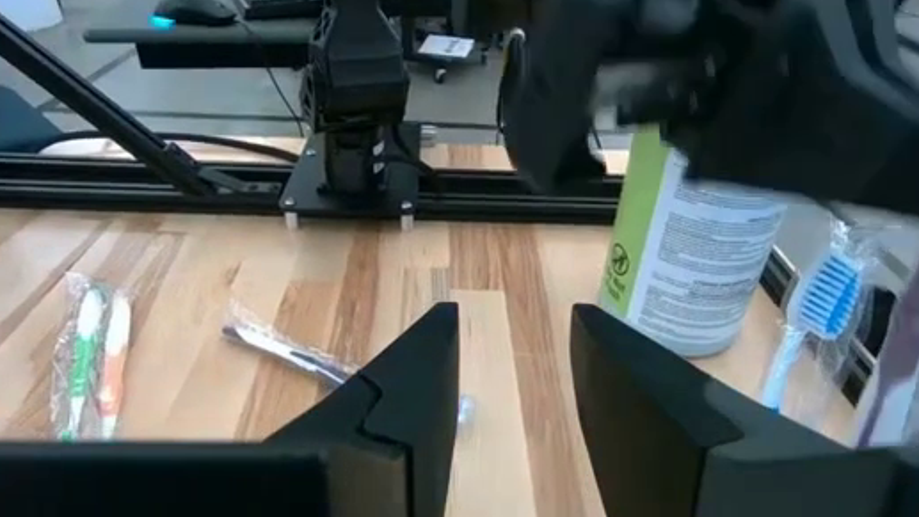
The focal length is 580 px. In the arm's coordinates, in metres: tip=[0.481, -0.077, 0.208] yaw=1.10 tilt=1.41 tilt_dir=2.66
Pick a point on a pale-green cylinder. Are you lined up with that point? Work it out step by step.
Pale-green cylinder: pixel (694, 253)
Spot straight below the gripper: below the image
Offset right in the image ≈ 0.146 m
Offset up in the image ≈ 0.223 m
Image right, in the arm's axes = (cos(yaw), sin(yaw)) = (cos(1.10), sin(1.10)) = (0.454, 0.891)
Image up, in the arm's axes = (-sin(yaw), cos(yaw)) = (-0.891, 0.454)
Move = offset right × image right + offset up × image up = 0.146 × (0.454, 0.891) + 0.223 × (-0.891, 0.454) = (-0.132, 0.231) m
New position = tip + move = (0.481, -0.077) + (-0.132, 0.231) = (0.349, 0.154) m
Distance to move = √((-0.132)² + 0.231²) = 0.266 m
Lined up (within 0.02 m)? 0.266 ≥ 0.02, so no
